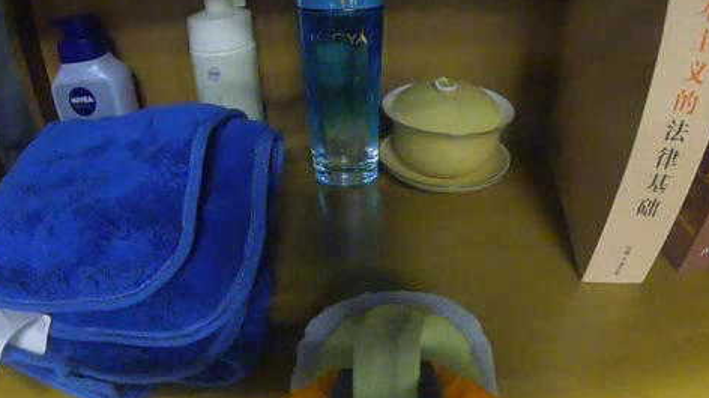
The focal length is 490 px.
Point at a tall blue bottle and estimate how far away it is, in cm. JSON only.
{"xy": [338, 57], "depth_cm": 29.5}
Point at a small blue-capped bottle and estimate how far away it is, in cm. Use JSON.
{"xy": [90, 81], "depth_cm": 31.5}
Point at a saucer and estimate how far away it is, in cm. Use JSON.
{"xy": [448, 186], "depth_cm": 33.2}
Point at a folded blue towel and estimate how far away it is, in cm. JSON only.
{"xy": [117, 251], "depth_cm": 19.2}
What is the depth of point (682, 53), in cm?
18.0
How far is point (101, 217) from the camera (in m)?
0.20
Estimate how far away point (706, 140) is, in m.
0.20
